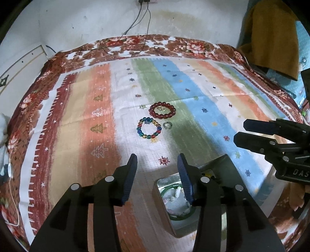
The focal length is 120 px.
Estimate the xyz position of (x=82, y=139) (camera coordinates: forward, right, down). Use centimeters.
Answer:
(25.6, -18.5, 2.7)

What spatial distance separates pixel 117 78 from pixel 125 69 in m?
0.091

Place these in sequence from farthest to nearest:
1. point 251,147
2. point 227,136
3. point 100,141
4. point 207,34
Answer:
point 207,34 → point 227,136 → point 100,141 → point 251,147

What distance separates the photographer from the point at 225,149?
0.271 m

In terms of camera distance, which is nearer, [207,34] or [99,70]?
[99,70]

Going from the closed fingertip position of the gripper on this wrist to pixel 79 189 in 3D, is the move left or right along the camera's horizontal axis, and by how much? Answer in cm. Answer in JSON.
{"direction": "left", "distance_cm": 5.4}

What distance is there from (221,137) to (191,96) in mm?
189

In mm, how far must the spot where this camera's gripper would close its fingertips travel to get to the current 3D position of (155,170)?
109

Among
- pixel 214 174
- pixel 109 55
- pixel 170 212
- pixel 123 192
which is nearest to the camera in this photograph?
pixel 123 192

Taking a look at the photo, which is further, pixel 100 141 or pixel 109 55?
pixel 109 55

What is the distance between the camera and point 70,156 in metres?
0.220

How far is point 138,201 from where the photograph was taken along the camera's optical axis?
18.2 cm

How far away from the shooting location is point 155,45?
76.6cm

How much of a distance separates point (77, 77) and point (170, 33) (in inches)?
35.16

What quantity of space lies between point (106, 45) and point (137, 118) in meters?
0.809

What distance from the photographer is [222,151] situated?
26.8 cm

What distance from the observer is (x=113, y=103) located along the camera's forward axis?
13.60 inches

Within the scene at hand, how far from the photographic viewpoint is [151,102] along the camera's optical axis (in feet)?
1.190

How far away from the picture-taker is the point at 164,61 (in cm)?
60.2

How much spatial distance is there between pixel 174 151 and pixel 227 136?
17.0 cm

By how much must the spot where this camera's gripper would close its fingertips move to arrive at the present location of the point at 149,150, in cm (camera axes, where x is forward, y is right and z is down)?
(12.7, -1.7, 1.4)

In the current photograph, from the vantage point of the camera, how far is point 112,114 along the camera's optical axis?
1.040 feet

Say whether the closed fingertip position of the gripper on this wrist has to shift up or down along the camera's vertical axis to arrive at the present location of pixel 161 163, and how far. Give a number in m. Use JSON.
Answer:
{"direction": "down", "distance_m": 0.039}

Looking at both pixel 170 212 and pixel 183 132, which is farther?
pixel 183 132

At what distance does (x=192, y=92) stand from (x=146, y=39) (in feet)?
2.382

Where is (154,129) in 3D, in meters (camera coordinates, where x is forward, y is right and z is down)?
(0.295, -0.006, 0.004)

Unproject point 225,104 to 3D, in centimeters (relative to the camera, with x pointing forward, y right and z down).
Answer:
(39.9, 26.7, -9.3)
